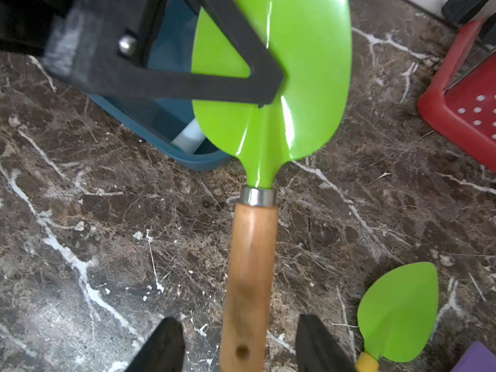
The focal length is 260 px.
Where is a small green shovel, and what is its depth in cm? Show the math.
Position in the image: (396, 315)
Edges: (358, 323), (434, 325)
Span in pixels = √((434 - 358)² + (325 - 323)²) = 76 px
True span ≈ 7.7 cm
Depth = focal length · true span / span in pixels = 260 · 7.7 / 76 = 26.3 cm
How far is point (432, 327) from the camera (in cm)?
26.9
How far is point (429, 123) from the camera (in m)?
0.33
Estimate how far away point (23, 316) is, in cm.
25.8
